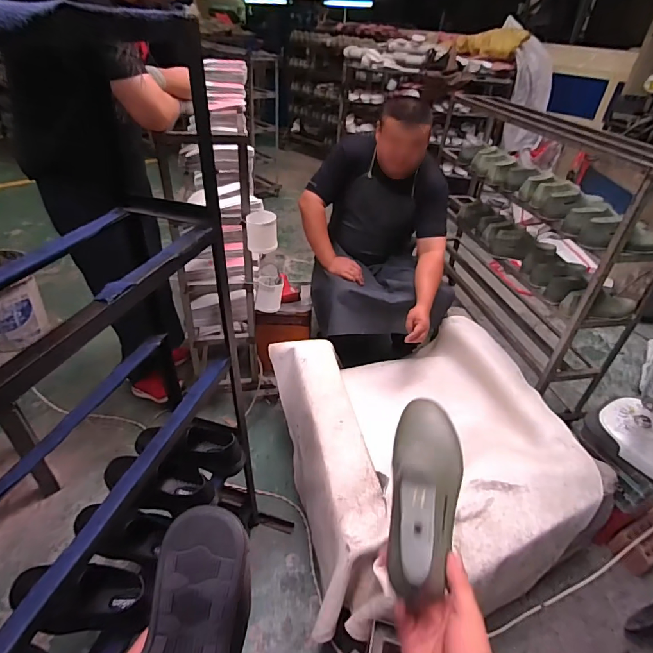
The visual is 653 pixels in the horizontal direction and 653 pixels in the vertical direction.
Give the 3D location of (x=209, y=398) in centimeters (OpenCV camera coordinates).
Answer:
(-46.6, 28.5, 164.1)

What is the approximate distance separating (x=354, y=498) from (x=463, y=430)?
43.8 cm

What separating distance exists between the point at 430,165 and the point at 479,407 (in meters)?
0.873

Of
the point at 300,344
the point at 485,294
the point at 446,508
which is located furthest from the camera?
the point at 485,294

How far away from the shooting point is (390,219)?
163.3 centimetres

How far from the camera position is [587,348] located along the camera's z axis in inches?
87.02

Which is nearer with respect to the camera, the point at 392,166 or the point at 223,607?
the point at 223,607

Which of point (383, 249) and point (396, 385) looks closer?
point (396, 385)

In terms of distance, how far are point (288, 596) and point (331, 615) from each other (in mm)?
254

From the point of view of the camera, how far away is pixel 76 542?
0.580m

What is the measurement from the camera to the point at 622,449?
46.46 inches

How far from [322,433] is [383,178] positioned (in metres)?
0.968

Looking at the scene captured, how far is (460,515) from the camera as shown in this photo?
39.58 inches

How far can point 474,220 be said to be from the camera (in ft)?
6.485

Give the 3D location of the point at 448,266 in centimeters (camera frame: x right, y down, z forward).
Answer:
(70.9, -34.8, 239.3)

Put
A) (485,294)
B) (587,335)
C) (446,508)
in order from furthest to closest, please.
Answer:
(587,335)
(485,294)
(446,508)

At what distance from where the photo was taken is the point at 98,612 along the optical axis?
2.421ft

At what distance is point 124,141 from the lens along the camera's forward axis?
121.9 centimetres

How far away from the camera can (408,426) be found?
0.565 metres

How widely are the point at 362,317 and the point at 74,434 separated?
1.078m

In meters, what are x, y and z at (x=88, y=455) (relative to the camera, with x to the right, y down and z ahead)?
(-0.822, 0.446, 1.424)

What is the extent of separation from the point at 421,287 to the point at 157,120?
0.983m
